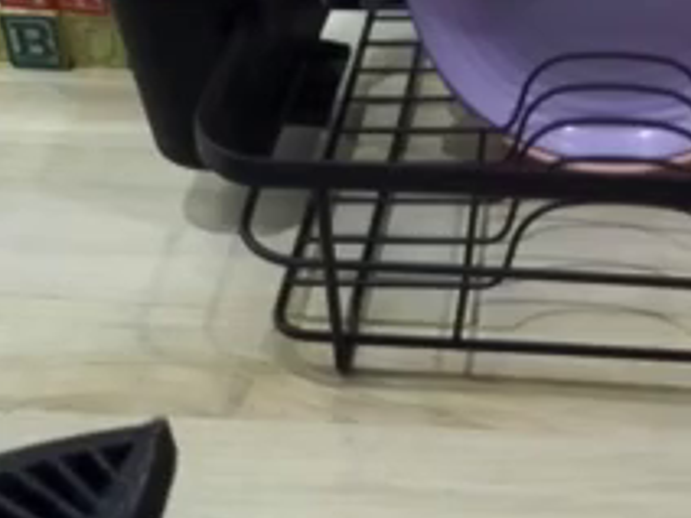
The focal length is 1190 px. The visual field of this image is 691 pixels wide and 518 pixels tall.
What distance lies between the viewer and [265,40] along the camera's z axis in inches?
18.44

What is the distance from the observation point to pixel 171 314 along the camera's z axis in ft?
1.493

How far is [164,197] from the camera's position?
521 millimetres

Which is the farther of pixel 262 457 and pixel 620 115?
pixel 620 115

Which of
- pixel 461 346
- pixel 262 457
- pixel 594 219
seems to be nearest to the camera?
pixel 262 457

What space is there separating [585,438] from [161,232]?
0.201 metres

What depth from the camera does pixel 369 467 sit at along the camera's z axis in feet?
1.271

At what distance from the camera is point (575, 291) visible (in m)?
0.455

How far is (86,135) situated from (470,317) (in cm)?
21.9

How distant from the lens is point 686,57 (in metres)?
0.495

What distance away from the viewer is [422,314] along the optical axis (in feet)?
1.464

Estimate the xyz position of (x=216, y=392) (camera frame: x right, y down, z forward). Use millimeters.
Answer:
(-45, 47, 420)

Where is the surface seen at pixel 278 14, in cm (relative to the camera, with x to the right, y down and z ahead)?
(-2.6, -9.9, 49.2)

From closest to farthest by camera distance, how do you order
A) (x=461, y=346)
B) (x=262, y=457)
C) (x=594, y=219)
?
(x=262, y=457), (x=461, y=346), (x=594, y=219)

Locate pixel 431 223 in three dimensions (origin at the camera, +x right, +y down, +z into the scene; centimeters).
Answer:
(3.6, -1.5, 49.3)

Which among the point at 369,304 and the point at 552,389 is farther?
the point at 369,304

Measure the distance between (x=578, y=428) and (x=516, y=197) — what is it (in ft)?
0.299

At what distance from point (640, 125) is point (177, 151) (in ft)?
0.635

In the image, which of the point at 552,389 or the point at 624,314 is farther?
the point at 624,314

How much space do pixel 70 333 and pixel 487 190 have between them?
0.179m

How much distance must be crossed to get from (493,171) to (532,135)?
0.168m

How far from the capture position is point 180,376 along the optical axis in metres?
0.428

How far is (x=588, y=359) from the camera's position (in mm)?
423
